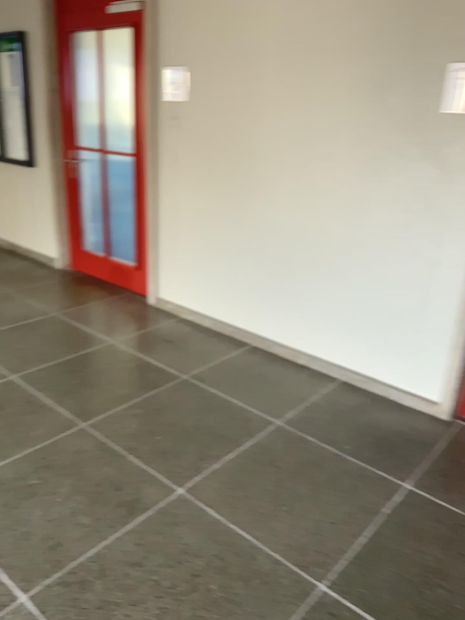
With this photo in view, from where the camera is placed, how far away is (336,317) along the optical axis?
307 centimetres

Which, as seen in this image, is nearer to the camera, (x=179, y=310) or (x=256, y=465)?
(x=256, y=465)

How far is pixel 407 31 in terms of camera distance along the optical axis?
2.44 meters

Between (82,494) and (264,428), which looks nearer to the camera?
(82,494)

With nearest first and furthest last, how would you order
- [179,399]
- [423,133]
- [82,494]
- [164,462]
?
[82,494], [164,462], [423,133], [179,399]

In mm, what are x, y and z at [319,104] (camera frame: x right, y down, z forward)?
(465, -1101, 2814)

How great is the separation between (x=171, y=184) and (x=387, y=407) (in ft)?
6.90

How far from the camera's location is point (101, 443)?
7.84 feet

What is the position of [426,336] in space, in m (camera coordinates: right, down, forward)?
(1.01, 0.15, 2.72)

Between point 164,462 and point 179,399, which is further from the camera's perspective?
point 179,399

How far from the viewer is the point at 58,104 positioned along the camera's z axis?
4402 mm

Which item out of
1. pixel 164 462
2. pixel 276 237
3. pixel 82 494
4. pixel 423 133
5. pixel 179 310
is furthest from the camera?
pixel 179 310

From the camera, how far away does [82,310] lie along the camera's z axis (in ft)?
12.8

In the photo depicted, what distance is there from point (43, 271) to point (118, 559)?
11.5 ft

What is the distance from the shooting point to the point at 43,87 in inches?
177

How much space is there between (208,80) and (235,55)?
0.25m

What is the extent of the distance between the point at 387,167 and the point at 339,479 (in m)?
1.55

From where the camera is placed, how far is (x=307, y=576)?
5.77ft

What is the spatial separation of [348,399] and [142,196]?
6.92ft

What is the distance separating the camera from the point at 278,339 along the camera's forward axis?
3387 millimetres

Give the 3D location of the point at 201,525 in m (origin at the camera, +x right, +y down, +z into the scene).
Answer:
(-0.12, 0.81, 1.95)

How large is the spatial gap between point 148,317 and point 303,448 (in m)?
1.79

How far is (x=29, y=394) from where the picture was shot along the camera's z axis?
8.99 ft
